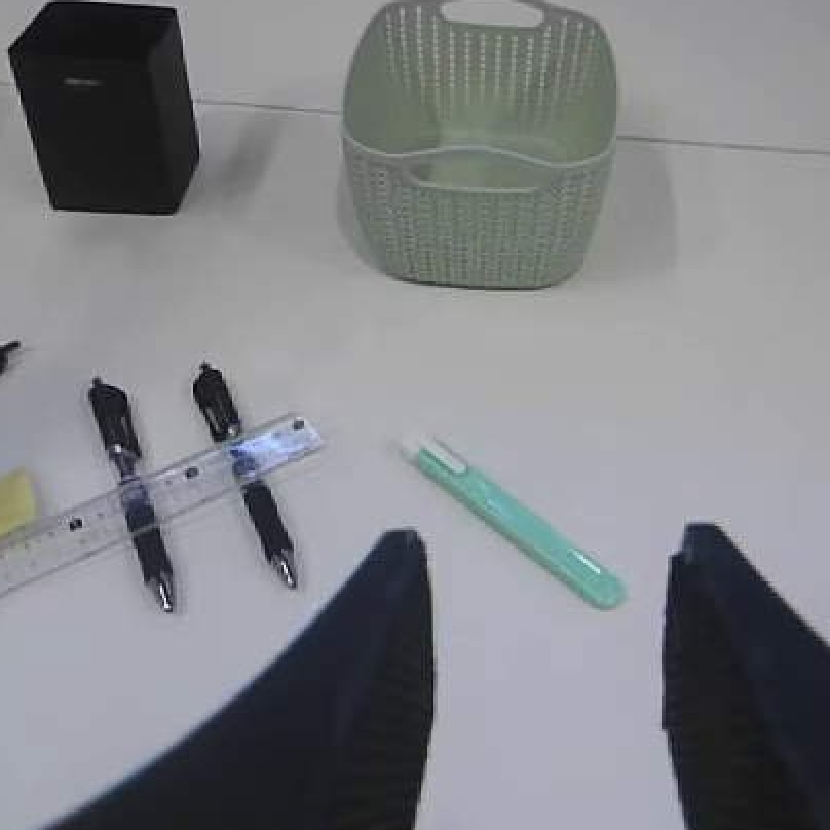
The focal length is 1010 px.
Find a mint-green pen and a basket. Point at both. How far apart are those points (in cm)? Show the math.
Mint-green pen: at (438, 465), depth: about 46.8 cm
Basket: at (479, 126), depth: about 71.8 cm
Offset in the image plane: about 21.1 cm
Depth offset = 71.8 - 46.8 = 25.0 cm
Total distance = sqrt(offset in the image plane^2 + depth offset^2) = sqrt(21.1^2 + 25.0^2) = 32.7 cm
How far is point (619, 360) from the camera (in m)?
0.548
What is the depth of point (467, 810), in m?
0.360
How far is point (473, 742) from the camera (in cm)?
37.9
